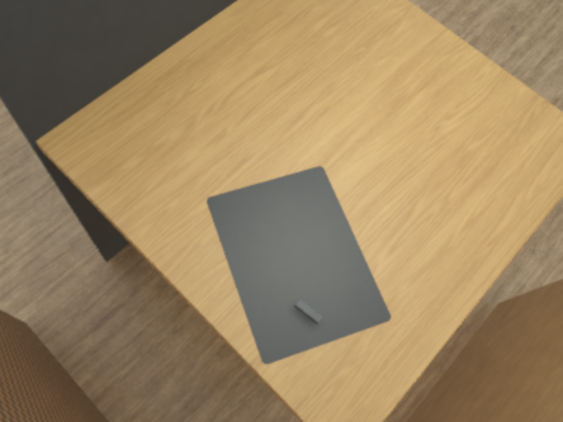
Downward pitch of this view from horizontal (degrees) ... 65
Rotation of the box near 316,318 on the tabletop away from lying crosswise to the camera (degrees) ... 36
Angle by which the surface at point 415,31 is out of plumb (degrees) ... 90
